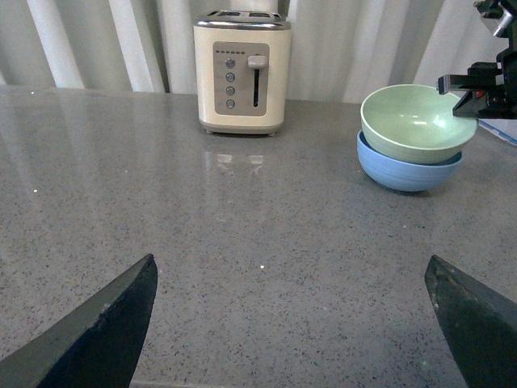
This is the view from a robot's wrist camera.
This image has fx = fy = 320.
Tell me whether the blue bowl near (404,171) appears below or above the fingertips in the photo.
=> Above.
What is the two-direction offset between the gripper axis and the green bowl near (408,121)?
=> Right: 7.9 inches; down: 2.4 inches.
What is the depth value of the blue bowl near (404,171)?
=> 14.8 inches.
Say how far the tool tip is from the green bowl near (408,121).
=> 16.6 inches.
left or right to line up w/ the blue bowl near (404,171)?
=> Right.
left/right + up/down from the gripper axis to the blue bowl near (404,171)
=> Right: 6.4 inches; down: 3.6 inches.
